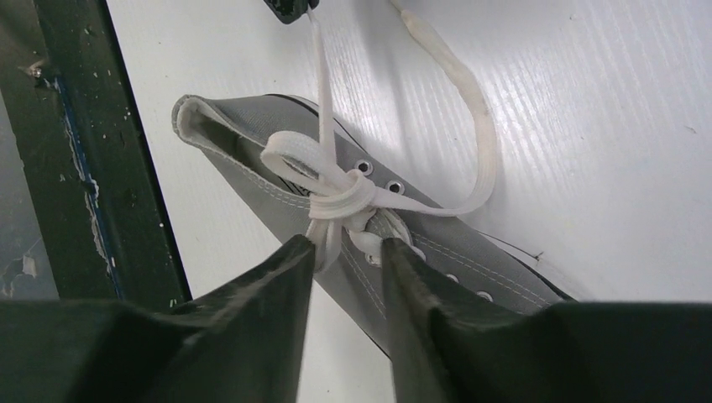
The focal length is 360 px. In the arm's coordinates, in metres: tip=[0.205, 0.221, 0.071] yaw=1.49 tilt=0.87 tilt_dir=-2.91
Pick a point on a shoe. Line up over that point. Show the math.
Shoe: at (317, 189)
Going straight down, the gripper lands at: (347, 244)
Error right in the picture ≈ -0.005 m
Error up in the picture ≈ 0.023 m
Picture right, in the arm's axes = (cos(yaw), sin(yaw)) = (cos(1.49), sin(1.49)) = (0.081, 0.997)
Picture up, in the arm's axes = (-sin(yaw), cos(yaw)) = (-0.997, 0.081)
Move = error right × picture right + error up × picture up = -0.005 × (0.081, 0.997) + 0.023 × (-0.997, 0.081) = (-0.023, -0.003) m
Goal = tip + move = (0.205, 0.221) + (-0.023, -0.003) = (0.182, 0.218) m
Length of the move = √((-0.023)² + (-0.003)²) = 0.023 m
Lined up before the move (within 0.02 m)? 0.023 ≥ 0.02, so no
